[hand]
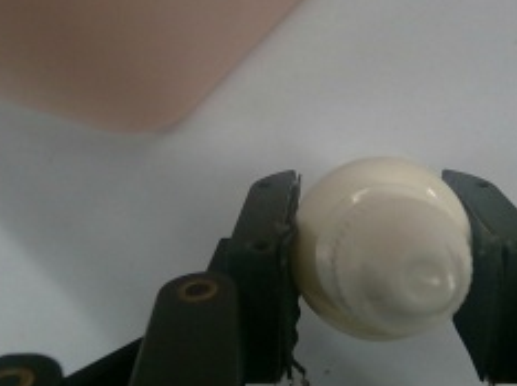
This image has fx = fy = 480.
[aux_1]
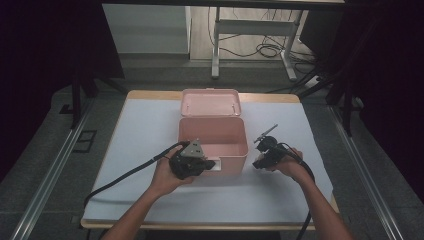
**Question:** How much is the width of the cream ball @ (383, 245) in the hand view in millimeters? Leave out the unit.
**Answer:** 29

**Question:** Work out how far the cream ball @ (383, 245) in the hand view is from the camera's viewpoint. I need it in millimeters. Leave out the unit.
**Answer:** 74

